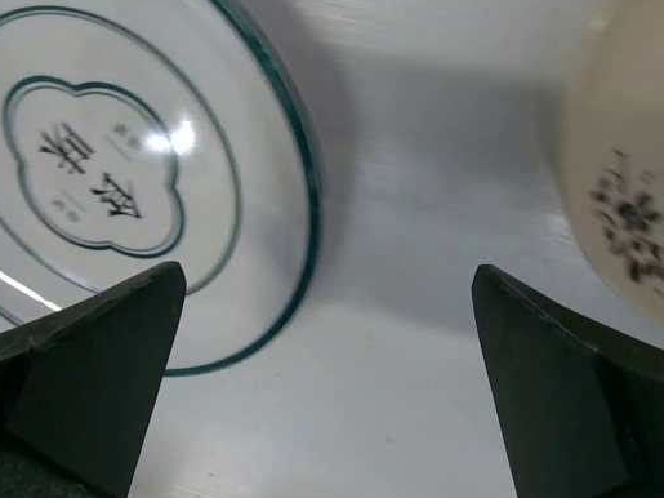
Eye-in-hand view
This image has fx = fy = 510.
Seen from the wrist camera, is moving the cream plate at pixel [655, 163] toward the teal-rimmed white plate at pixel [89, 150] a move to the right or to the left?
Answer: left
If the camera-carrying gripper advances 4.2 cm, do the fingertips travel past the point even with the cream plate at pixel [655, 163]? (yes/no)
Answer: yes
